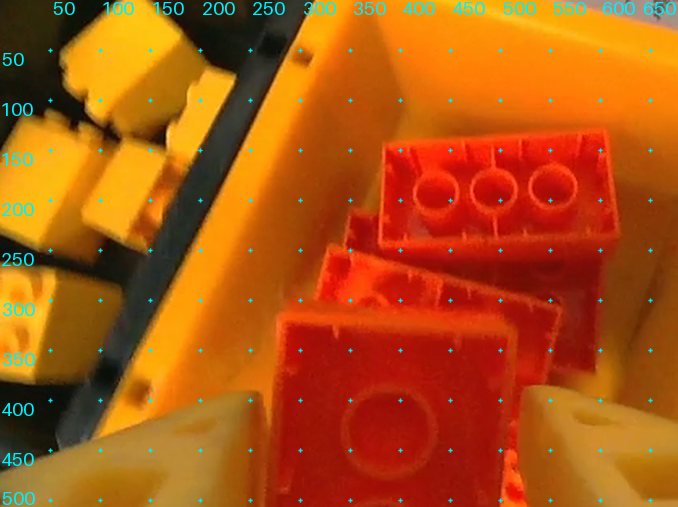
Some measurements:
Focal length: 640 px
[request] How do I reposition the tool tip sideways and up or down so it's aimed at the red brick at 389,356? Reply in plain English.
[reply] 0.1cm left and 1.4cm up to line up with the red brick at 389,356.
